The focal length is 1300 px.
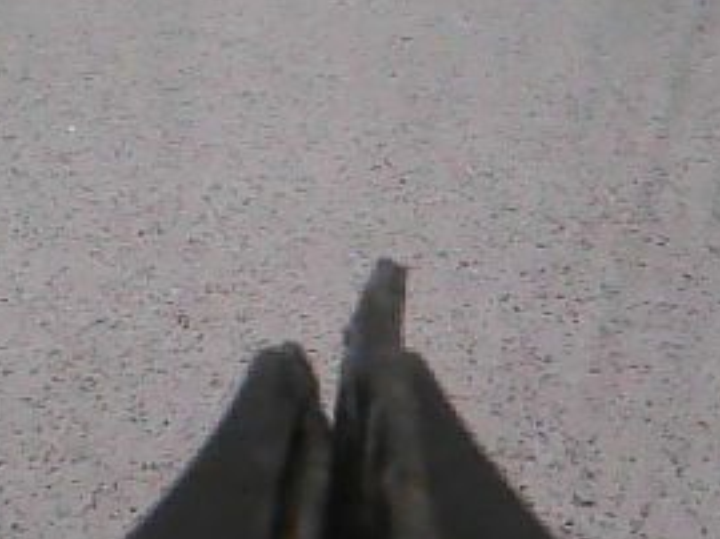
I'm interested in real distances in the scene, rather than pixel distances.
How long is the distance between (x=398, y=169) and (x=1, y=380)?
0.635 feet

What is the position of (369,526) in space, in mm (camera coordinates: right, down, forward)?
(1, 19, 100)

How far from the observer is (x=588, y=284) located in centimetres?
46.8

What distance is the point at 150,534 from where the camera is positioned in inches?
3.42

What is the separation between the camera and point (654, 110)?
588 mm

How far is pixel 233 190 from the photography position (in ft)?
1.73

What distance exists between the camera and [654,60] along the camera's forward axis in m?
0.64

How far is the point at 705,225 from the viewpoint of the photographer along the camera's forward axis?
0.50 metres

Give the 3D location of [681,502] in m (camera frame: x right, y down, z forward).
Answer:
(0.089, 0.064, 0.374)

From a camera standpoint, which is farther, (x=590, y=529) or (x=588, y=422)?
(x=588, y=422)

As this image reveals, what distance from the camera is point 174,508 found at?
0.09m

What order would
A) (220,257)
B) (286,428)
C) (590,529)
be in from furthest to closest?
1. (220,257)
2. (590,529)
3. (286,428)

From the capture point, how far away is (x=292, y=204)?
517 mm

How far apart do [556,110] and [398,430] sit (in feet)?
1.65

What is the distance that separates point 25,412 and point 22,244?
102 mm

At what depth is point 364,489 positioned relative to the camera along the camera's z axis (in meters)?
0.10

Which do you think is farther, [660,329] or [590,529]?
[660,329]

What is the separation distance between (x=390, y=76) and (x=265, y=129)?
82 mm

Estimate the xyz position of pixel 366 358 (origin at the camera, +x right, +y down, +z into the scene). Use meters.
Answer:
(0.001, 0.008, 0.117)

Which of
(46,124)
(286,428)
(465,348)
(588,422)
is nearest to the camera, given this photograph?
(286,428)

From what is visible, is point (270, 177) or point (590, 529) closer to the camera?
point (590, 529)

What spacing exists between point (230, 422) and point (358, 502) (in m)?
0.01

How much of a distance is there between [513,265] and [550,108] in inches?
5.41
